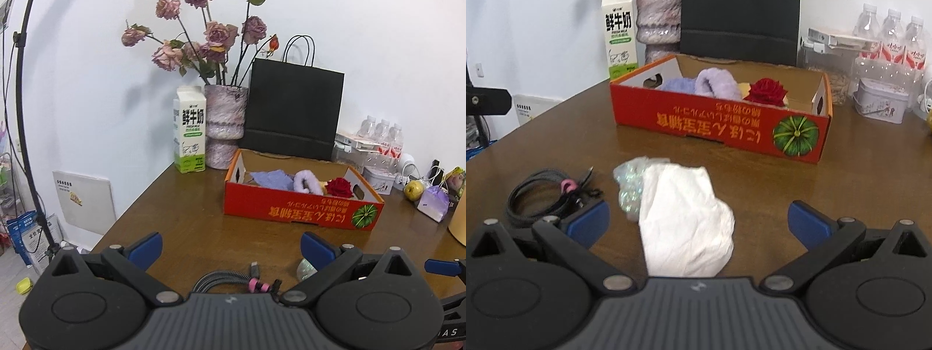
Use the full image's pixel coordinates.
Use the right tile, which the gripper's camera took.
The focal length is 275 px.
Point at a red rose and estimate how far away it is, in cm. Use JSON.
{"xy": [767, 91], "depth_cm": 35.4}
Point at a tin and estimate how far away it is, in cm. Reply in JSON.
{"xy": [879, 101], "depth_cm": 44.6}
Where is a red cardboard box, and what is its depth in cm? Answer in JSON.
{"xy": [721, 127], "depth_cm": 36.2}
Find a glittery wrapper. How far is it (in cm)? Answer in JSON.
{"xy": [628, 185], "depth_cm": 23.6}
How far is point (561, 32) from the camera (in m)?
0.825
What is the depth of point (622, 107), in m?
0.418
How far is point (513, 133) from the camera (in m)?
0.419
